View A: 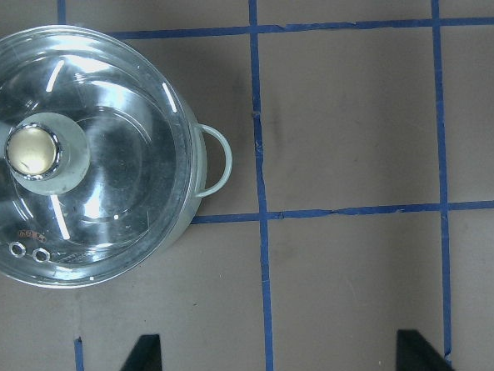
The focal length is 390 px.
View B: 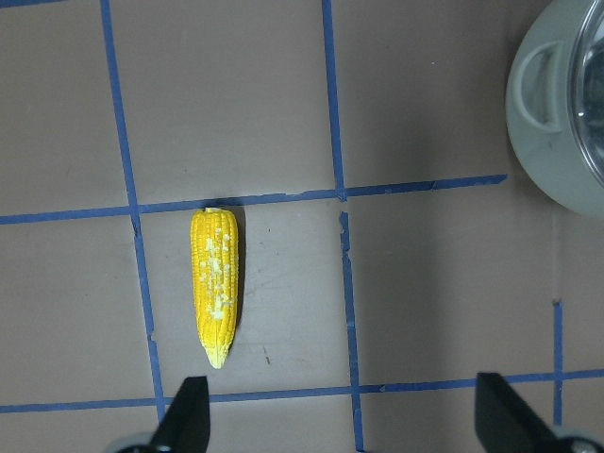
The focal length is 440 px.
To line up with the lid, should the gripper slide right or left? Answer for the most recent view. right
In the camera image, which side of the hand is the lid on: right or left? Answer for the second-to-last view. left
